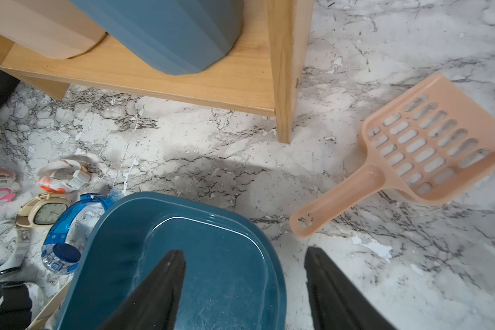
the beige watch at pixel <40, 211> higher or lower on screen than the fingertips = higher
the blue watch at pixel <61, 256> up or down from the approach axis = down
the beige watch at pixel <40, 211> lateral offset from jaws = left 9.0 in
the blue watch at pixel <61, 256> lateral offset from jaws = left 7.4 in
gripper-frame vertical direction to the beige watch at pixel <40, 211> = down
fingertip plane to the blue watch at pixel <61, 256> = 3.2 in
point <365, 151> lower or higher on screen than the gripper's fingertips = higher
